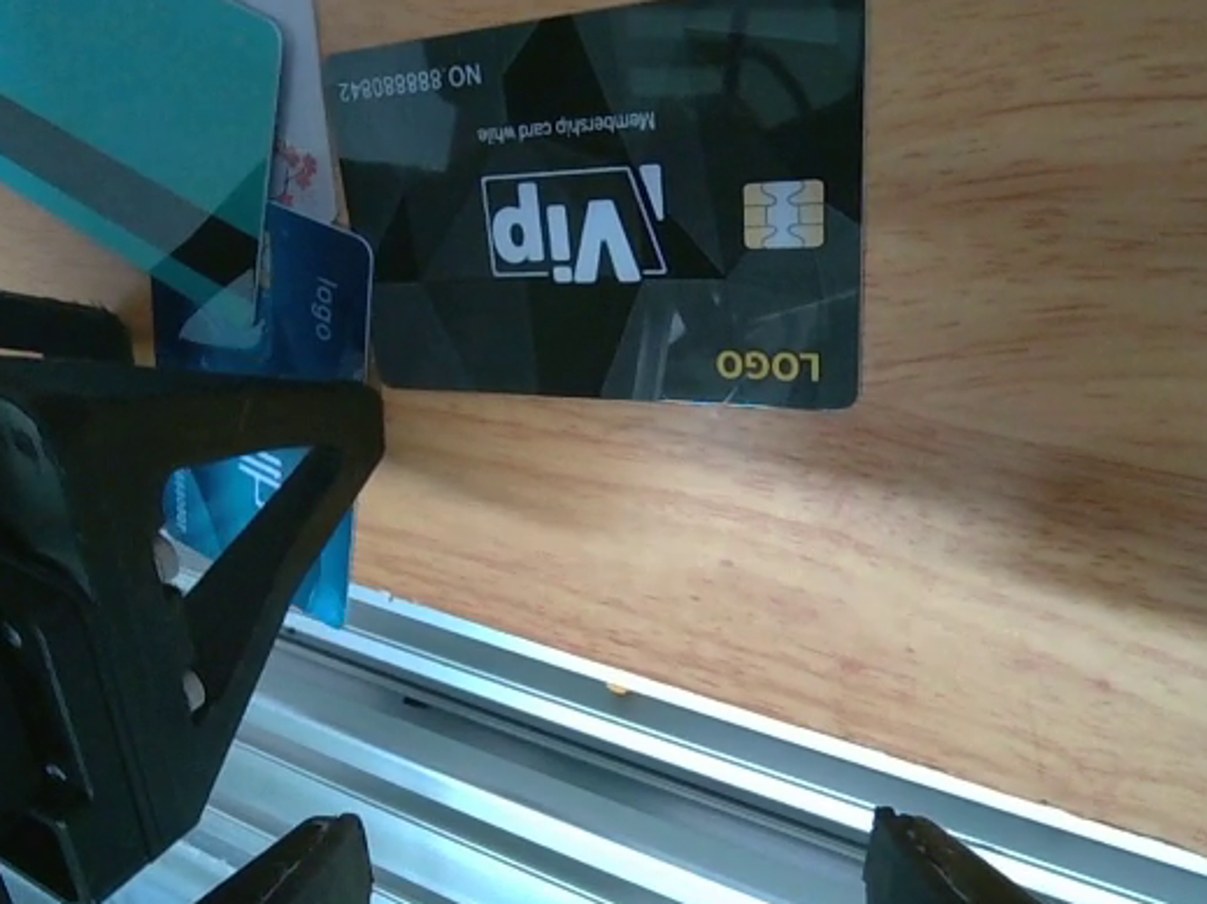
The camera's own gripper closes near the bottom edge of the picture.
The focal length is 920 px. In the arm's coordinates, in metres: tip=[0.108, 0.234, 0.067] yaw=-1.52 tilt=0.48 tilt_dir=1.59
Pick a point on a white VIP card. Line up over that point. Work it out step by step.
White VIP card: pixel (301, 187)
Going straight down, the gripper lands at: (800, 610)
Error right in the image: about -0.091 m
Error up in the image: about 0.060 m
Image right, in the arm's axes = (cos(yaw), sin(yaw)) = (cos(-1.52), sin(-1.52)) = (0.051, -0.999)
Image up, in the arm's axes = (-sin(yaw), cos(yaw)) = (0.999, 0.051)
Move = error right * image right + error up * image up = -0.091 * (0.051, -0.999) + 0.060 * (0.999, 0.051) = (0.055, 0.094) m
Goal = tip + move = (0.108, 0.234) + (0.055, 0.094) = (0.163, 0.328) m
Length of the move = sqrt(0.055^2 + 0.094^2) = 0.109 m
Already lined up (within 0.02 m)? 0.109 >= 0.02, so no
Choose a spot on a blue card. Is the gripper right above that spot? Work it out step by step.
Blue card: pixel (310, 333)
Going straight down, the gripper lands at: (800, 610)
Error right in the image: about -0.093 m
Error up in the image: about 0.035 m
Image right, in the arm's axes = (cos(yaw), sin(yaw)) = (cos(-1.52), sin(-1.52)) = (0.051, -0.999)
Image up, in the arm's axes = (-sin(yaw), cos(yaw)) = (0.999, 0.051)
Move = error right * image right + error up * image up = -0.093 * (0.051, -0.999) + 0.035 * (0.999, 0.051) = (0.030, 0.095) m
Goal = tip + move = (0.108, 0.234) + (0.030, 0.095) = (0.138, 0.329) m
Length of the move = sqrt(0.030^2 + 0.095^2) = 0.100 m
Lined up (within 0.02 m)? 0.100 >= 0.02, so no
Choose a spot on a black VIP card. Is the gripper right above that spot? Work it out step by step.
Black VIP card: pixel (605, 201)
Going straight down, the gripper lands at: (800, 610)
Error right in the image: about -0.033 m
Error up in the image: about 0.060 m
Image right, in the arm's axes = (cos(yaw), sin(yaw)) = (cos(-1.52), sin(-1.52)) = (0.051, -0.999)
Image up, in the arm's axes = (-sin(yaw), cos(yaw)) = (0.999, 0.051)
Move = error right * image right + error up * image up = -0.033 * (0.051, -0.999) + 0.060 * (0.999, 0.051) = (0.058, 0.036) m
Goal = tip + move = (0.108, 0.234) + (0.058, 0.036) = (0.166, 0.270) m
Length of the move = sqrt(0.058^2 + 0.036^2) = 0.068 m
Lined up (within 0.02 m)? 0.068 >= 0.02, so no
